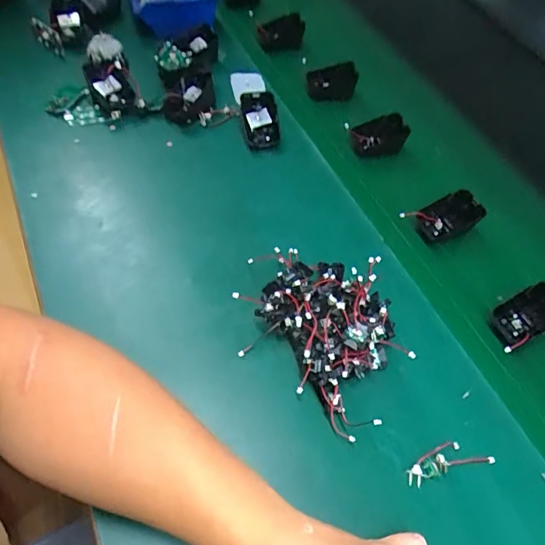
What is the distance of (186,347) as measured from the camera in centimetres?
43.7

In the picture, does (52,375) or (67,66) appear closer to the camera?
(52,375)

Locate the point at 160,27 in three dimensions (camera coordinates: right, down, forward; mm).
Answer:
(-149, -327, 634)

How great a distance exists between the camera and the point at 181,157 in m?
0.562

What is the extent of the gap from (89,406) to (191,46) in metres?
0.503

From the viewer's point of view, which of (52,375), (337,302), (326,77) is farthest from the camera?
(326,77)

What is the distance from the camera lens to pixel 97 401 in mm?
315

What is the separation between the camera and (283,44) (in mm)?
734

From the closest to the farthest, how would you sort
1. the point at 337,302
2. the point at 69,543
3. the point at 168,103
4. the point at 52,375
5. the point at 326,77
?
the point at 52,375, the point at 337,302, the point at 69,543, the point at 168,103, the point at 326,77

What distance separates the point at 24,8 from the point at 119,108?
0.646ft

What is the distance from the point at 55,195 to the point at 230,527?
1.227 feet

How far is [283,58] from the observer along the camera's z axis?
2.220 feet

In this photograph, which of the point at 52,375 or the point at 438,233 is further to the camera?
the point at 438,233

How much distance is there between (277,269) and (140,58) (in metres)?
0.343

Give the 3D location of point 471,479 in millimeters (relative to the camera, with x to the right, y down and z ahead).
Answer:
(163, 169, 388)

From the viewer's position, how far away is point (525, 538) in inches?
14.49

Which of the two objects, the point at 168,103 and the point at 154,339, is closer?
the point at 154,339

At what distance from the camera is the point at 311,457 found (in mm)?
387

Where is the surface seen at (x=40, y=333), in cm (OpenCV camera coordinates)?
(-16.0, 4.2, 32.6)

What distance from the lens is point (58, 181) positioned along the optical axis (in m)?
0.512

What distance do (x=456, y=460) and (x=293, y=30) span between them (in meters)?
0.622

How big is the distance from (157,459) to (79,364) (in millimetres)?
83

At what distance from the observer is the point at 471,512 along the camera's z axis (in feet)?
1.235
